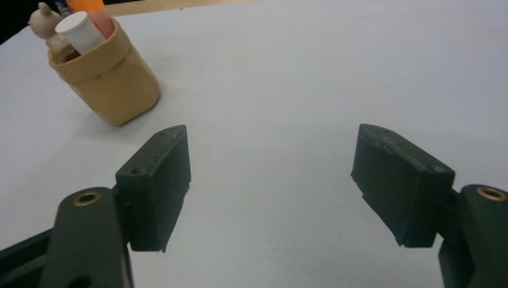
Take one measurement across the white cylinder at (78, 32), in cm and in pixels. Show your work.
Real size ≈ 2.3 cm
Edge pixels: (68, 40), (93, 23)
Apparent size = √((93 − 68)² + (40 − 23)²) = 30 px
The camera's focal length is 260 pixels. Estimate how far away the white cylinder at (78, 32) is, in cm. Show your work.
Depth = focal length × real size / apparent size = 260 × 2.3 / 30 = 19.9 cm
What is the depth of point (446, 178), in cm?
6.8
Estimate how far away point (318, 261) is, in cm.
14.4
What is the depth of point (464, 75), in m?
0.199
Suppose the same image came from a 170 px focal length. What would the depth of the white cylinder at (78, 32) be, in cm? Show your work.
Depth = focal length × real size / apparent size = 170 × 2.3 / 30 = 13.0 cm
